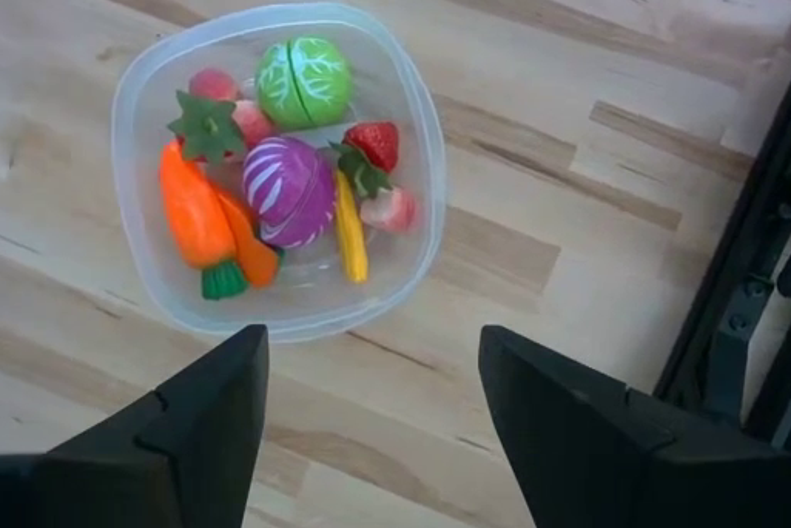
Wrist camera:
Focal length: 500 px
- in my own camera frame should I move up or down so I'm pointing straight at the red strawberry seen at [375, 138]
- up
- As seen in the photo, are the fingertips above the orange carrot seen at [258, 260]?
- no
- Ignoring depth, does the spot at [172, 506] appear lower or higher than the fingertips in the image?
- lower
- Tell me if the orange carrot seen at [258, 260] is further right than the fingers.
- no
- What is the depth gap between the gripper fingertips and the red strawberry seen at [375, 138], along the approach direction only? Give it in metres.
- 0.179m
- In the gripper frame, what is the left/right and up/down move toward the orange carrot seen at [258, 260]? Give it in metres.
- 0.056m to the left and 0.040m down
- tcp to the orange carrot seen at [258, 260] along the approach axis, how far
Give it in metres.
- 0.164m
